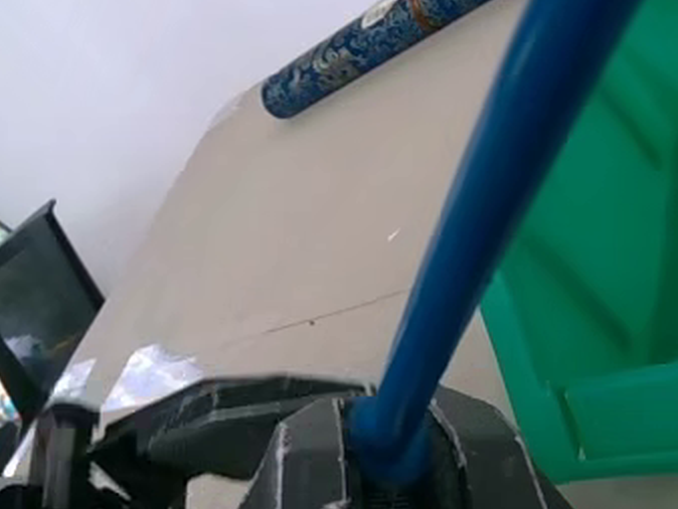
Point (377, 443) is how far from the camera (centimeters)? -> 7.6cm
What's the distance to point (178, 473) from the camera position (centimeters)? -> 16.5cm
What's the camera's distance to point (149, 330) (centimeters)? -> 63.5cm
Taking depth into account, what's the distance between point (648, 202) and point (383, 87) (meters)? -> 0.352m
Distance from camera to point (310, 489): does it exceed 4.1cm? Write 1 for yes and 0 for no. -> 1
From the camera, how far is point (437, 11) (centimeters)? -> 60.6cm
